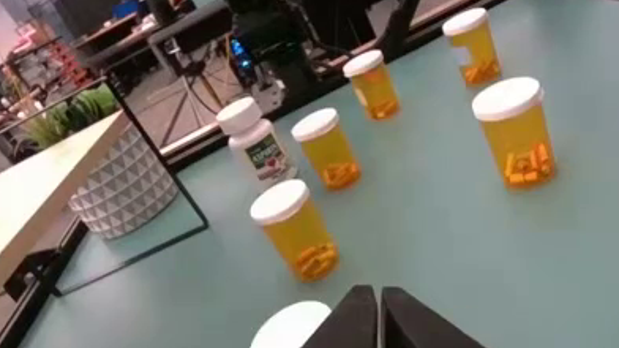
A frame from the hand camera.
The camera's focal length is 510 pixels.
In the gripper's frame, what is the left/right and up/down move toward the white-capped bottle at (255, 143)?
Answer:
Left: 7.9 cm, down: 3.7 cm.
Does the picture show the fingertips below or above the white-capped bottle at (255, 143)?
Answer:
Below.
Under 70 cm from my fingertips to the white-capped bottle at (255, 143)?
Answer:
Yes.
